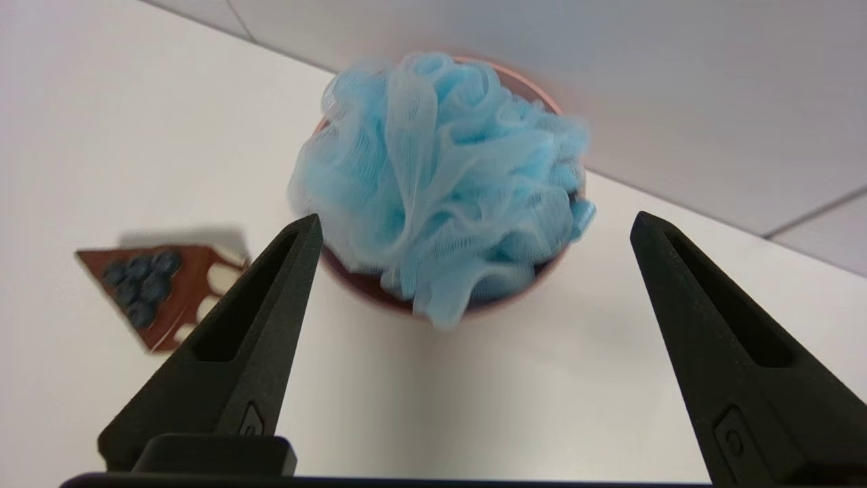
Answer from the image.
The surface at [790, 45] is 5.7 inches above the table.
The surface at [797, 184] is 2.5 inches above the table.
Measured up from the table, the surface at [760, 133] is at 3.7 inches.
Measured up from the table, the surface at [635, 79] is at 3.9 inches.
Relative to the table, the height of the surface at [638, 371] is 0.0 inches.
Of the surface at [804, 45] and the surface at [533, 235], the surface at [804, 45] is higher.
